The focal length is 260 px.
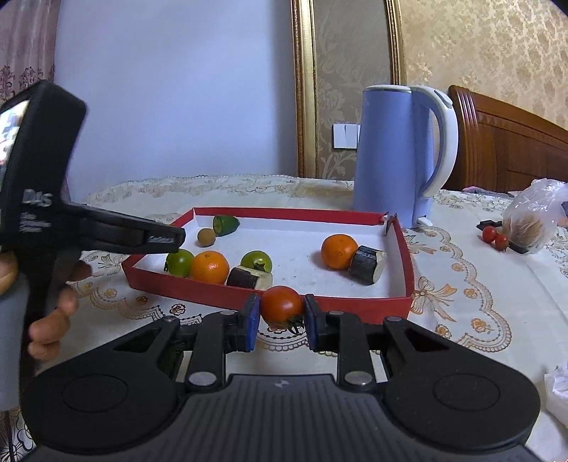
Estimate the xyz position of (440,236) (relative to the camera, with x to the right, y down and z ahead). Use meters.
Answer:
(0.240, 0.000, 0.349)

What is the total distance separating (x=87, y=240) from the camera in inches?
4.14

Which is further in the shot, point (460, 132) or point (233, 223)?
point (460, 132)

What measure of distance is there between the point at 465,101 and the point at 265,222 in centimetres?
91.2

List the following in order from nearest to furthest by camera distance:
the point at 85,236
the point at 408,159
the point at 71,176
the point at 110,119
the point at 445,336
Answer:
the point at 85,236 < the point at 445,336 < the point at 408,159 < the point at 110,119 < the point at 71,176

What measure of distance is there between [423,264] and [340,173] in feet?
2.096

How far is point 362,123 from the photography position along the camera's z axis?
370mm

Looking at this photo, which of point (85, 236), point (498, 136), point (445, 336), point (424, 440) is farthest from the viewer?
point (498, 136)

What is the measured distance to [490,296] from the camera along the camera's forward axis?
0.214 meters

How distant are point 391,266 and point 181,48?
99.0 centimetres

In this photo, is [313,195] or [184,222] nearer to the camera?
[184,222]

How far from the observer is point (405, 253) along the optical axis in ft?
0.833

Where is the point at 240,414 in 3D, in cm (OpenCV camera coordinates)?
(-0.8, 3.6, 4.5)

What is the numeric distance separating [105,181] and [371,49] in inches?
46.41

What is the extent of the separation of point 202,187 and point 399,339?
0.605m

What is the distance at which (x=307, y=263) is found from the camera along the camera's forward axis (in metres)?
0.300

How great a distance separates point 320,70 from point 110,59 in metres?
0.861

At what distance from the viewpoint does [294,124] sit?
85.8 cm

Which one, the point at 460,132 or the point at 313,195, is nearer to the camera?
the point at 313,195

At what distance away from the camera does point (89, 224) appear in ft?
0.343

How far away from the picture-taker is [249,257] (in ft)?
0.870

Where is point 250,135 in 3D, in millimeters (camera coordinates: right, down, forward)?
(-104, -355, 890)

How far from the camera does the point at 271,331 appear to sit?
0.692ft
